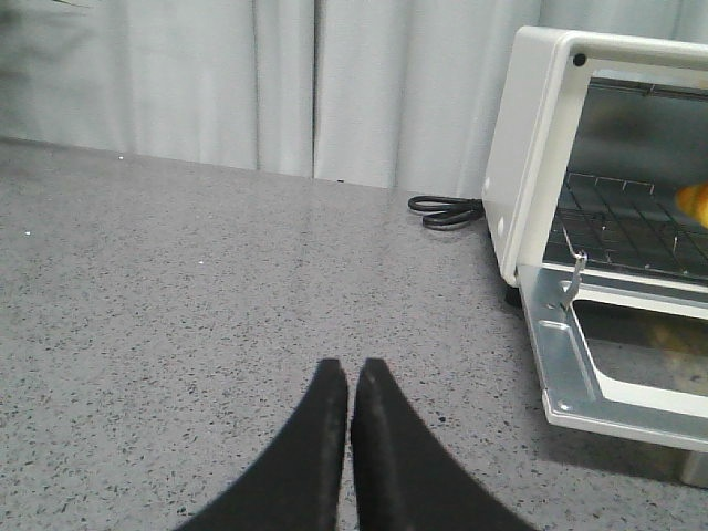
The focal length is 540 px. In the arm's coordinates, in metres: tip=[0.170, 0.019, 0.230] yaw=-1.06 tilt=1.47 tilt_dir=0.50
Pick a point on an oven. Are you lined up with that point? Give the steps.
Oven: pixel (532, 166)
Where the gripper would land if lowered straight down: below the image
Error right in the image ≈ 0.128 m
Error up in the image ≈ 0.267 m
Image right, in the arm's axes = (cos(yaw), sin(yaw)) = (cos(-1.06), sin(-1.06)) = (0.489, -0.872)
Image up, in the arm's axes = (-sin(yaw), cos(yaw)) = (0.872, 0.489)
Move = error right · image right + error up · image up = 0.128 · (0.489, -0.872) + 0.267 · (0.872, 0.489) = (0.295, 0.019) m
Target = tip + move = (0.170, 0.019) + (0.295, 0.019) = (0.465, 0.038) m
Length of the move = √(0.295² + 0.019²) = 0.296 m
Lined up (within 0.02 m)? 0.296 ≥ 0.02, so no
